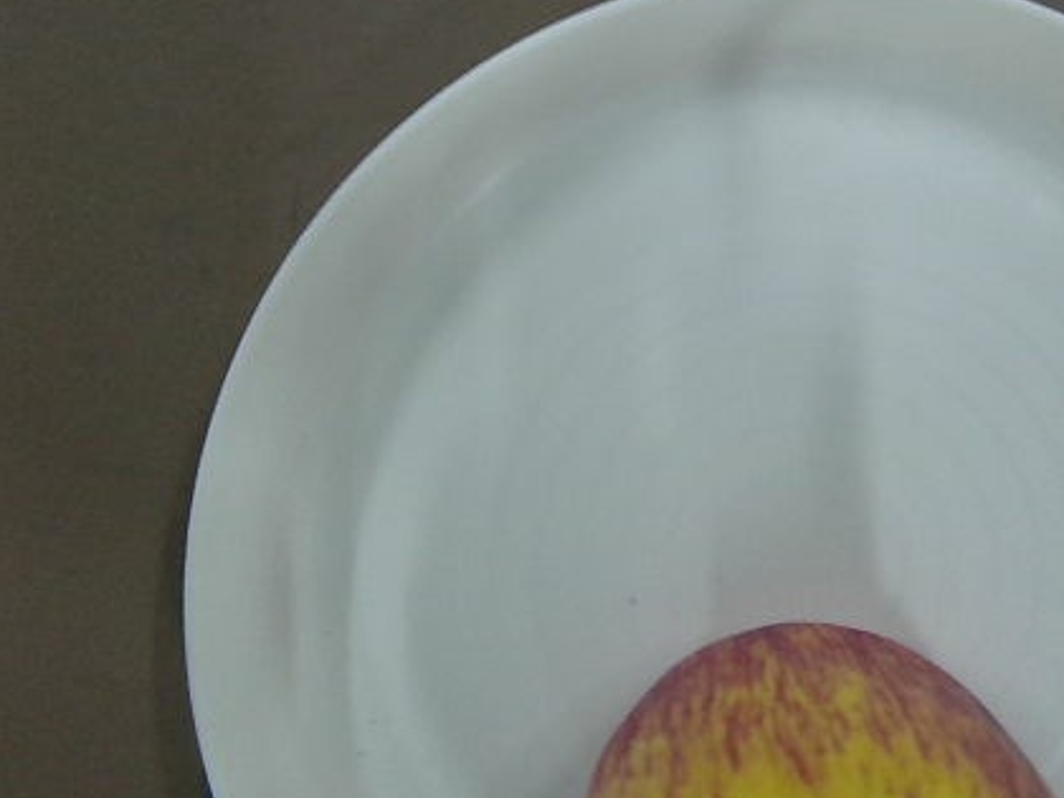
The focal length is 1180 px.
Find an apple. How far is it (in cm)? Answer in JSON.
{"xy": [796, 748], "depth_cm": 14.2}
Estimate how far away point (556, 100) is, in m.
0.182
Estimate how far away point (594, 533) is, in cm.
18.8
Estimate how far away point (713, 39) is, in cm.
18.3
